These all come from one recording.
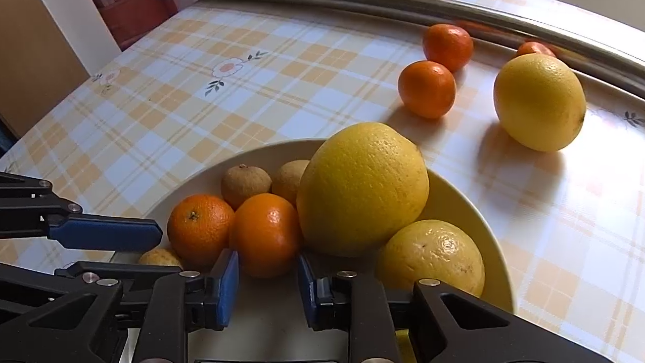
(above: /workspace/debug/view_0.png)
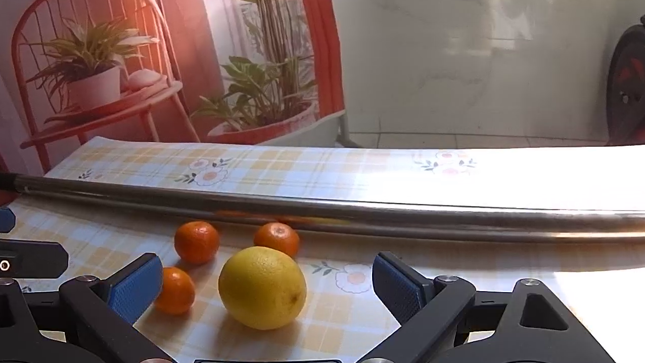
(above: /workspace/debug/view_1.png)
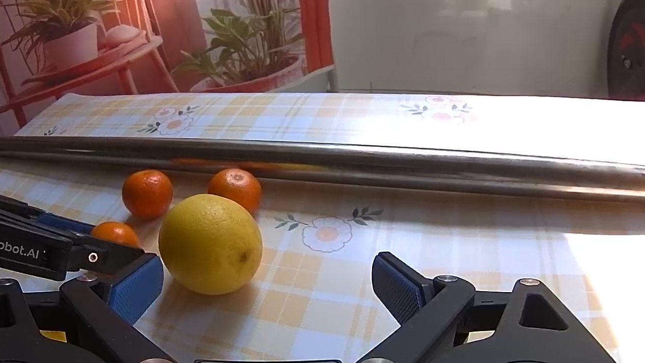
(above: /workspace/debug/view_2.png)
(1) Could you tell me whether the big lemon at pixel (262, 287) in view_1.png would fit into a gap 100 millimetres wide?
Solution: yes
